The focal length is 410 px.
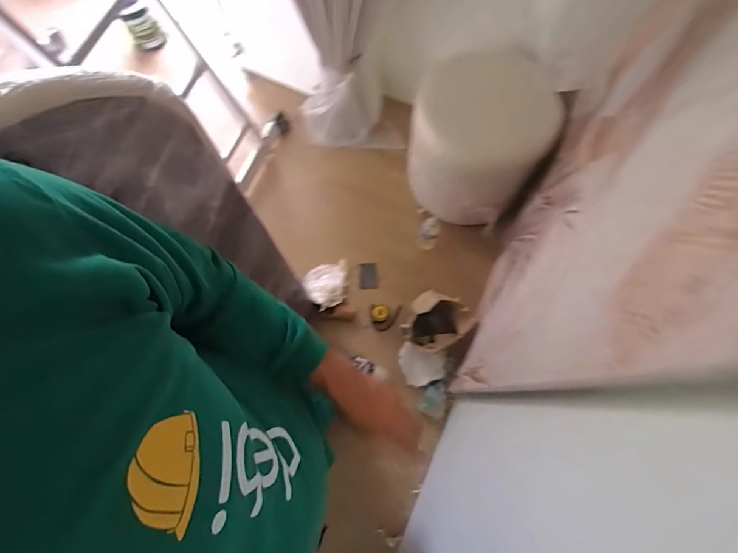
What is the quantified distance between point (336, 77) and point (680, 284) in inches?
52.90

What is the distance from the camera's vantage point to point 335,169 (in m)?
1.735

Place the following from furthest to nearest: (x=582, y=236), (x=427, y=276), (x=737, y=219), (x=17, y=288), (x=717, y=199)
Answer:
(x=427, y=276), (x=582, y=236), (x=717, y=199), (x=737, y=219), (x=17, y=288)

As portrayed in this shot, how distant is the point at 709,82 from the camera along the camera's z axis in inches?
19.84

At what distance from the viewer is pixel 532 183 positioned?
4.352 feet

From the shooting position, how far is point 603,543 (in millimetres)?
578

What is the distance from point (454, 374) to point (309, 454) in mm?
1041

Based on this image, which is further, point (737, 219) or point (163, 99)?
point (163, 99)

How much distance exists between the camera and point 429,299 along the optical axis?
1377mm

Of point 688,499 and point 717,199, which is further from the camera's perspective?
point 688,499

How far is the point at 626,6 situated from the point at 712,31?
115 mm

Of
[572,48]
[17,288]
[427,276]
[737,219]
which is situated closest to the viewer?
[17,288]

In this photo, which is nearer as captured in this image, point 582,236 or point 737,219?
point 737,219

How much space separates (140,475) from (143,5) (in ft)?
6.710

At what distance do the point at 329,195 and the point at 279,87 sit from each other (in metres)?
0.598

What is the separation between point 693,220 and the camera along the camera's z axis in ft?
1.336

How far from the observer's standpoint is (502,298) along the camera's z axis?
114.7 centimetres

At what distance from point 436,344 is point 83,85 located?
1199 mm

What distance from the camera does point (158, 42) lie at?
1.883 metres

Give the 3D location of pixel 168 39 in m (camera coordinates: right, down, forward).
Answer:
(-0.922, -1.087, 1.865)

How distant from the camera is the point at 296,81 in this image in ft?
5.984

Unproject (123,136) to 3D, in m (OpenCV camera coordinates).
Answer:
(-0.251, -0.143, 0.414)

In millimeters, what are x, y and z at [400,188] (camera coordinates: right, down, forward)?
(129, -362, 1673)
